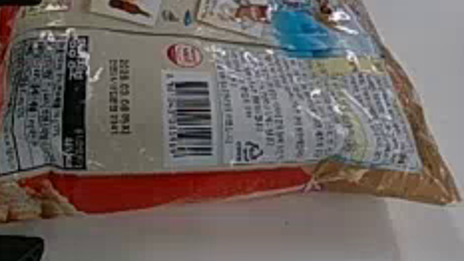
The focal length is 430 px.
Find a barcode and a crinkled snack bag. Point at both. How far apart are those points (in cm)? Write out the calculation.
Barcode: at (188, 104), depth ≈ 17.4 cm
Crinkled snack bag: at (198, 80), depth ≈ 18.0 cm
Difference across the image ≈ 1.1 cm
Depth difference = 18.0 - 17.4 = 0.6 cm
Total distance = √(difference across the image² + depth difference²) = √(1.1² + 0.6²) = 1.3 cm
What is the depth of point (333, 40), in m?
0.216
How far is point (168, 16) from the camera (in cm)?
20.2
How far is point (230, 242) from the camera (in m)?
0.192
